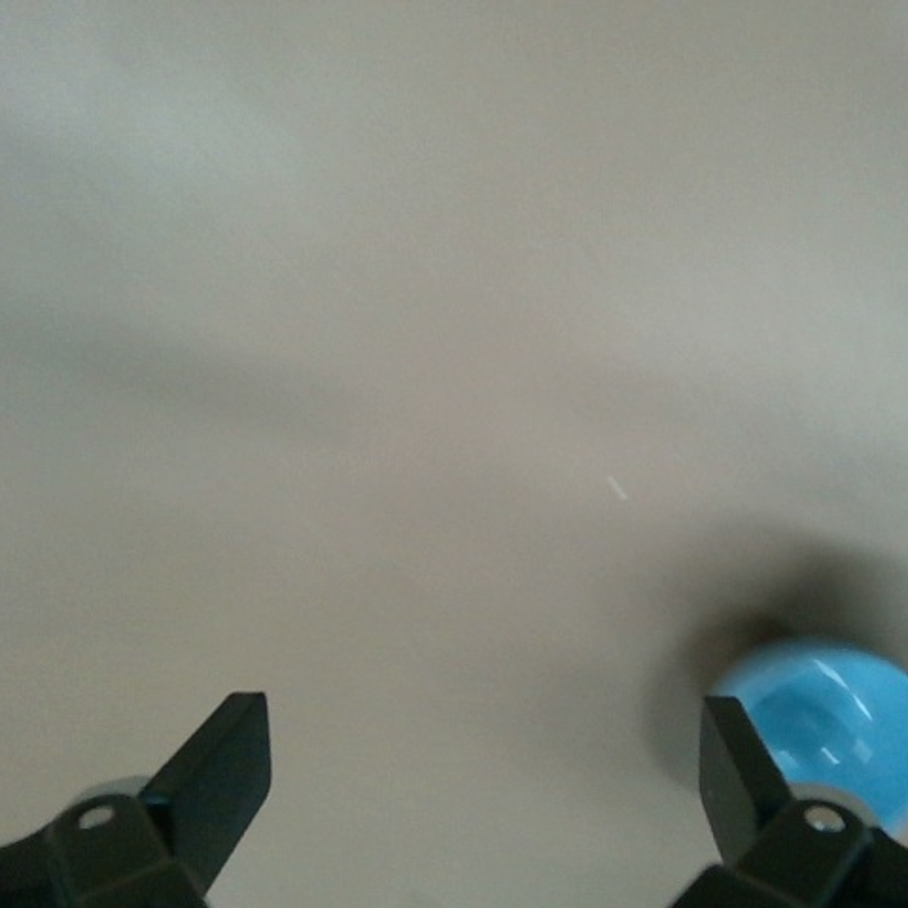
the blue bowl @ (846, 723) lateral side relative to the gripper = right
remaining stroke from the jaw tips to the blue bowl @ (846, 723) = 25.1 centimeters
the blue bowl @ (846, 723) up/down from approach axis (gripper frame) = down: 11.2 centimeters
